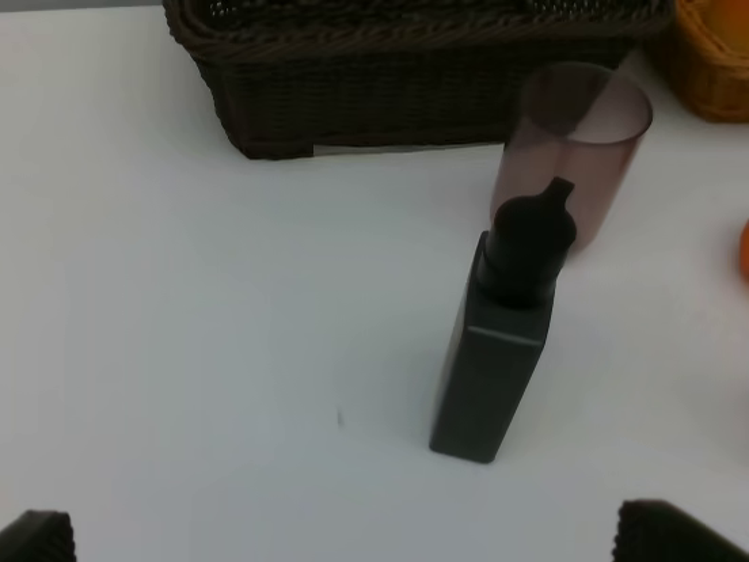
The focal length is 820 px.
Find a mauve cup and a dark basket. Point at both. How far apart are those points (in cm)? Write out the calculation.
Mauve cup: at (584, 121), depth ≈ 46.5 cm
Dark basket: at (301, 75), depth ≈ 46.9 cm
Offset in the image plane ≈ 16.1 cm
Depth offset = 46.9 - 46.5 = 0.4 cm
Straight-line distance = √(offset in the image plane² + depth offset²) = √(16.1² + 0.4²) = 16.1 cm
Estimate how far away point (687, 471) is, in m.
0.41
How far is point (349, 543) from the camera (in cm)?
38.2
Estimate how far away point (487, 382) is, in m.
0.35
